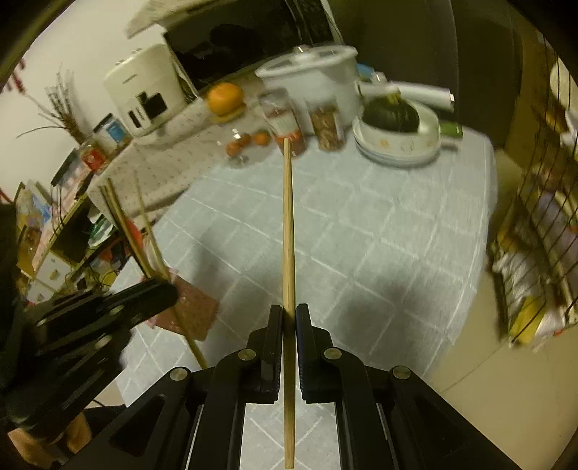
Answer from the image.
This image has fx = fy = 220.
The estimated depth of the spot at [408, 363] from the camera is 20.2 cm.
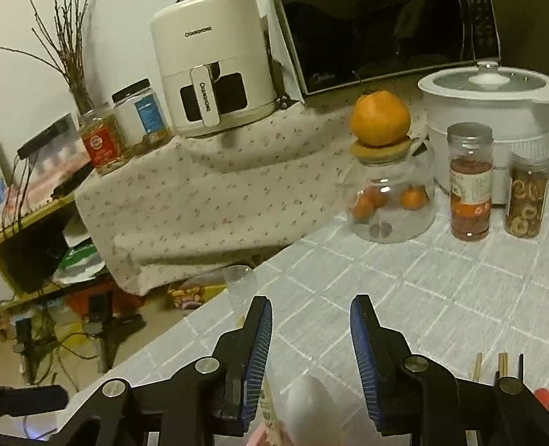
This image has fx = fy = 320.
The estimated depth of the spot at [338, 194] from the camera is 67.1 cm.
